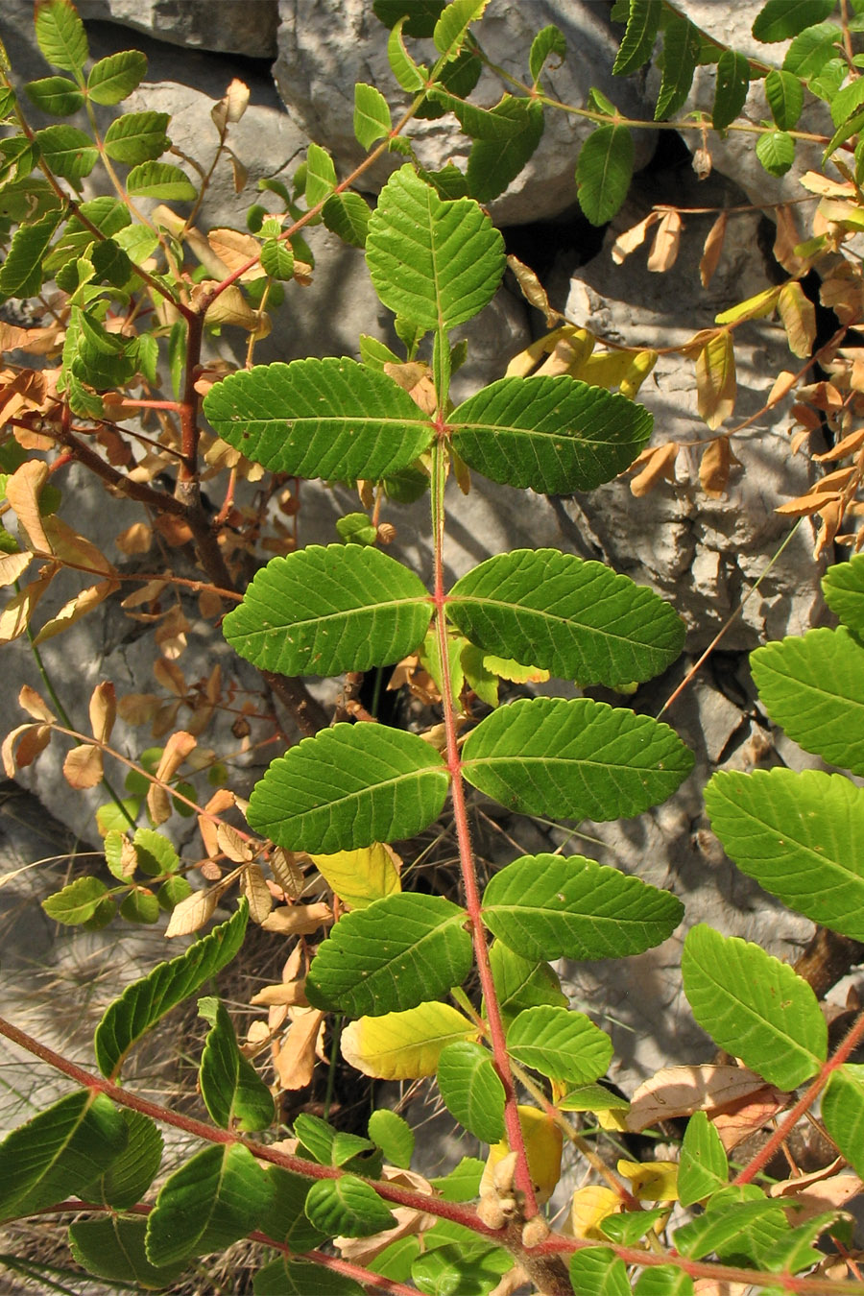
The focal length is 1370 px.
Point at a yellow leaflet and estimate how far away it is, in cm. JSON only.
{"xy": [404, 1041], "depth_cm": 27.0}
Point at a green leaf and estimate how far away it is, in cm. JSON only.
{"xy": [567, 617], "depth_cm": 23.5}
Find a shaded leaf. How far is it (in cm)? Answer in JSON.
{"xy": [392, 956], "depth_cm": 23.1}
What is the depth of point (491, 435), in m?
0.243
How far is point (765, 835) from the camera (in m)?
0.220
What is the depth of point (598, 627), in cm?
23.5
